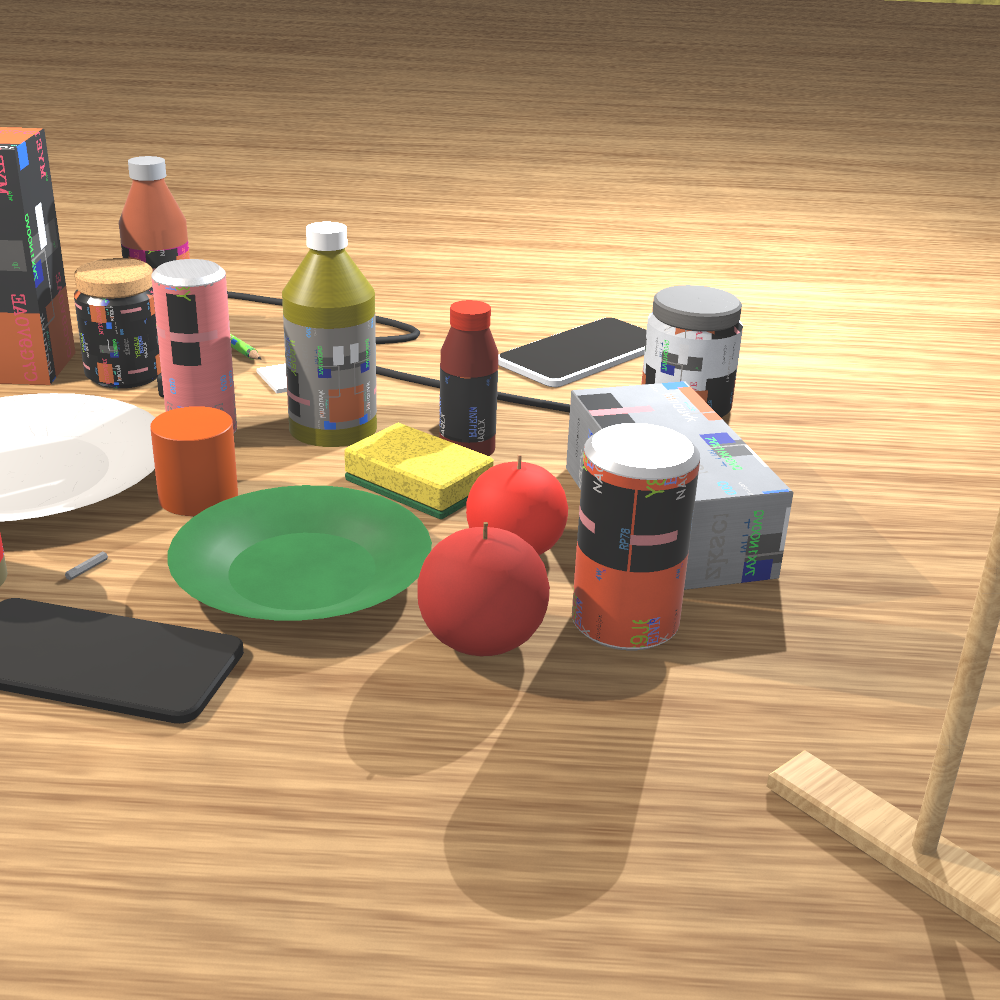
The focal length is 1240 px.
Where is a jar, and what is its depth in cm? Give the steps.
Pixel: (117, 322)
Edges: (111, 258), (122, 388)
Apparent size = sqrt((122 - 111)^2 + (388 - 258)^2) = 130 px
True size ≈ 10.9 cm
Distance from the camera = focal length * true size / apparent size = 1240 * 10.9 / 130 = 104.0 cm
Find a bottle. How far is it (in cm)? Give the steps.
Pixel: (469, 379)
Edges: (466, 447), (471, 300)
Apparent size = sqrt((471 - 466)^2 + (447 - 300)^2) = 147 px
True size ≈ 11.1 cm
Distance from the camera = focal length * true size / apparent size = 1240 * 11.1 / 147 = 93.6 cm
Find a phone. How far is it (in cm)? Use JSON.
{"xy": [112, 660], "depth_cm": 70.0}
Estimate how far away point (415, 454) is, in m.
0.897
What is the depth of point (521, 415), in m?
1.025
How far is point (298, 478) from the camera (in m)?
0.915
